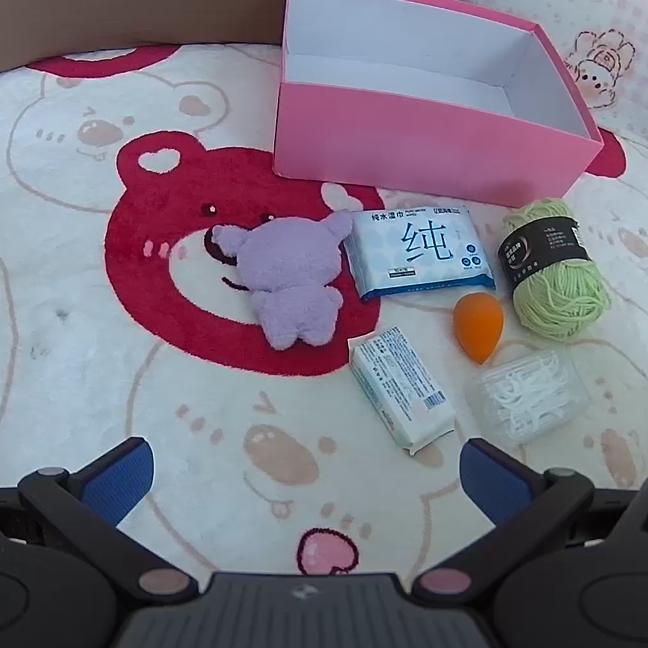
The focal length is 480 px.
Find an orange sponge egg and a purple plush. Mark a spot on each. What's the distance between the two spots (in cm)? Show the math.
Orange sponge egg: pixel (477, 313), depth ≈ 34.4 cm
Purple plush: pixel (288, 260), depth ≈ 34.0 cm
Gap in the image plane ≈ 14.6 cm
Depth gap = 34.4 - 34.0 = 0.4 cm
Total distance = √(gap in the image plane² + depth gap²) = √(14.6² + 0.4²) = 14.6 cm
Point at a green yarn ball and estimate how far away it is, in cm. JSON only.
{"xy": [562, 298], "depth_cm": 32.6}
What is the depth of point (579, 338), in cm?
37.7
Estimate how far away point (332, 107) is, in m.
0.33
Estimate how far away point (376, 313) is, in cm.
37.2
